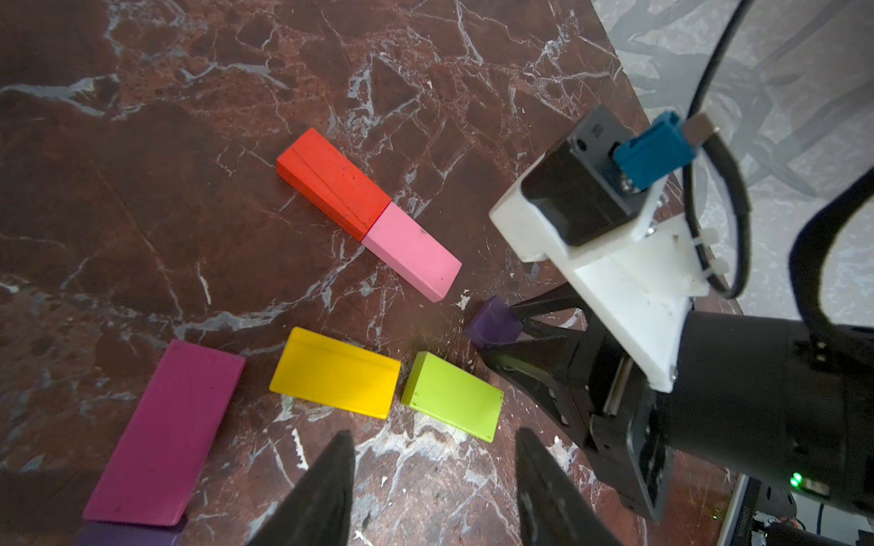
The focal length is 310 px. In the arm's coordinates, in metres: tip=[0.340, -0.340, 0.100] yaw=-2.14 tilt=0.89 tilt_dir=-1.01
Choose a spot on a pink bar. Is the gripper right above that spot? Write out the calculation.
Pink bar: at (144, 490)
Where the gripper would land: (367, 418)
Gap right in the picture ≈ -0.084 m
Gap up in the picture ≈ -0.018 m
Picture right, in the arm's axes = (cos(yaw), sin(yaw)) = (cos(-2.14), sin(-2.14)) = (-0.539, -0.842)
Picture up, in the arm's axes = (-sin(yaw), cos(yaw)) = (0.842, -0.539)
Move = gap right × picture right + gap up × picture up = -0.084 × (-0.539, -0.842) + (-0.018) × (0.842, -0.539) = (0.030, 0.080) m
Goal = tip + move = (0.340, -0.340) + (0.030, 0.080) = (0.370, -0.260) m
Length of the move = √(0.030² + 0.080²) = 0.085 m
Lined up (within 0.02 m)? 0.085 ≥ 0.02, so no
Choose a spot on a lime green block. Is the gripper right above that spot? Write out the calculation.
Lime green block: at (453, 396)
Where the gripper would land: (367, 418)
Gap right in the picture ≈ 0.050 m
Gap up in the picture ≈ 0.009 m
Picture right, in the arm's axes = (cos(yaw), sin(yaw)) = (cos(-2.14), sin(-2.14)) = (-0.539, -0.842)
Picture up, in the arm's axes = (-sin(yaw), cos(yaw)) = (0.842, -0.539)
Move = gap right × picture right + gap up × picture up = 0.050 × (-0.539, -0.842) + 0.009 × (0.842, -0.539) = (-0.019, -0.047) m
Goal = tip + move = (0.340, -0.340) + (-0.019, -0.047) = (0.321, -0.387) m
Length of the move = √((-0.019)² + (-0.047)²) = 0.051 m
Lined up (within 0.02 m)? 0.051 ≥ 0.02, so no
